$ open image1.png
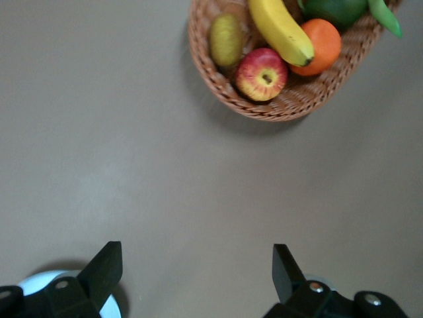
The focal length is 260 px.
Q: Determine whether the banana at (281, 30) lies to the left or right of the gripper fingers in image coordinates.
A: right
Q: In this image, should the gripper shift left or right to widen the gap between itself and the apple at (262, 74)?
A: left
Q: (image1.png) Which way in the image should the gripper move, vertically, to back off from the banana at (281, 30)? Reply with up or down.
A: down
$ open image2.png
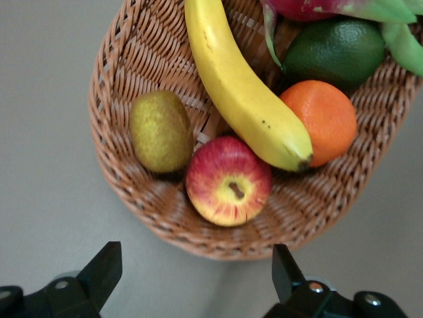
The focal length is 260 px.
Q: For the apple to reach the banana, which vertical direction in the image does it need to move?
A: up
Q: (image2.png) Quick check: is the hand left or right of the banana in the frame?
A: left
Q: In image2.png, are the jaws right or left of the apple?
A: left
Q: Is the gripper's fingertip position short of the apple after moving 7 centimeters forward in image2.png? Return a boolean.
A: False
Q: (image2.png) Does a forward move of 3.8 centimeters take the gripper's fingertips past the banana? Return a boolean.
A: True
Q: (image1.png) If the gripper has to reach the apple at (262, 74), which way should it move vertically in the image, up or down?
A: up
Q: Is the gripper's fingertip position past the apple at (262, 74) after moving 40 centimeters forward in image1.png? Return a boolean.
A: True
